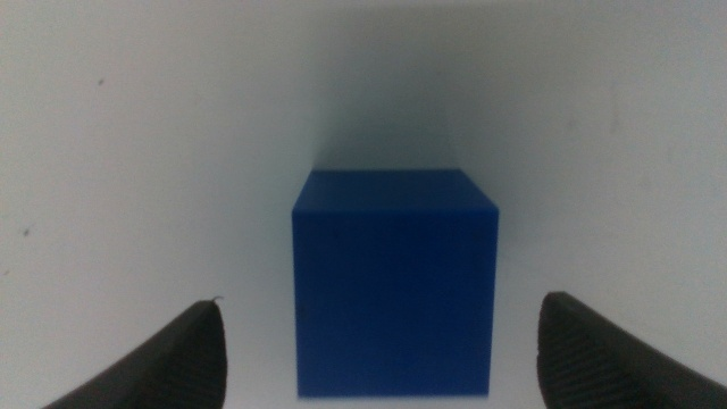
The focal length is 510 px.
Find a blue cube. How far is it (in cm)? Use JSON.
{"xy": [394, 227], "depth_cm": 14.0}
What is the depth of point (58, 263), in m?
0.174
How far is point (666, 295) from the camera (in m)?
0.178
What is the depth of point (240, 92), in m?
0.161
